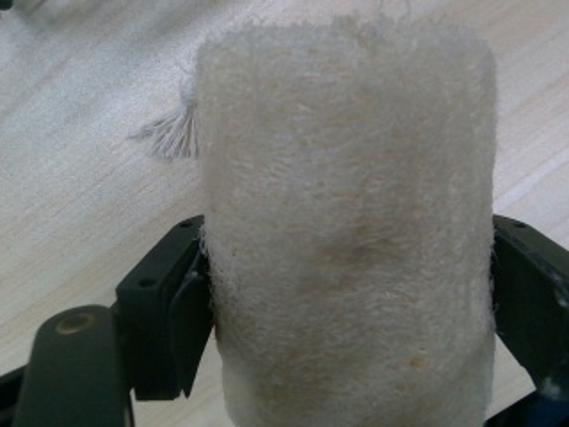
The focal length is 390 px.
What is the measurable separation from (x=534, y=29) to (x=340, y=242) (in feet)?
0.311

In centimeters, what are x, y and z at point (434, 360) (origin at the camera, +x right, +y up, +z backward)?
(2.8, -2.8, -7.1)

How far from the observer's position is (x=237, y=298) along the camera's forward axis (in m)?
0.076

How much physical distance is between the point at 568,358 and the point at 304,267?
0.049 meters

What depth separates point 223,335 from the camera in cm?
8.2

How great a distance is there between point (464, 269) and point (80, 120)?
0.340 ft

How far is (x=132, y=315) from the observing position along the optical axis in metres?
0.068

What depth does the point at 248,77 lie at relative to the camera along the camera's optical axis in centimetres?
6.4

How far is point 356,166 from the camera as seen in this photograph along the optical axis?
63 millimetres

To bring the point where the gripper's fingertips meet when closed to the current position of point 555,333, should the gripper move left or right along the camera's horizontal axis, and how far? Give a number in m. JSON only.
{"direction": "right", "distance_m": 0.031}

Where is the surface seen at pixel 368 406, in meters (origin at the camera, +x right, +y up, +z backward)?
(0.016, -0.036, -0.071)

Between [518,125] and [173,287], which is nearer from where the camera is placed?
[173,287]

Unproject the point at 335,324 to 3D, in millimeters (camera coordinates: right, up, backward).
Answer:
(9, -20, -70)

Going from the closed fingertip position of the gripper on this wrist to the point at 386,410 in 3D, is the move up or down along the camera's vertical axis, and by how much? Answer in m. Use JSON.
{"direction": "down", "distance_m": 0.030}

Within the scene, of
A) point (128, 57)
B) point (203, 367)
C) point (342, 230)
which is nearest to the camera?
point (342, 230)

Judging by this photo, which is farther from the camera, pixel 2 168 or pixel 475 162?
pixel 2 168

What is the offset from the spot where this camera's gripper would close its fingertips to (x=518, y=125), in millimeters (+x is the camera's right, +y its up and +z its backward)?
(55, 35, -3)

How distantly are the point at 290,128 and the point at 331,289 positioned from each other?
0.094 ft

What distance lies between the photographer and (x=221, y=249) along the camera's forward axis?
0.076m

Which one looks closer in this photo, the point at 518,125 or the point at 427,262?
the point at 427,262

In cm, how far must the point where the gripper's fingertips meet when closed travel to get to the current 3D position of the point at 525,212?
6.6

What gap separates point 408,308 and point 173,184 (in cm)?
7.7

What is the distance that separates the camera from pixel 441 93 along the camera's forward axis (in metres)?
0.062

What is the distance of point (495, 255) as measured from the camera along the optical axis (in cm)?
8.2

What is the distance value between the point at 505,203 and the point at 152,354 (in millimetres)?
114

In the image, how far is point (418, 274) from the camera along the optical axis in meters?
0.068

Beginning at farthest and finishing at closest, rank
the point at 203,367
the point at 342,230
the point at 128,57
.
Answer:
the point at 203,367
the point at 128,57
the point at 342,230
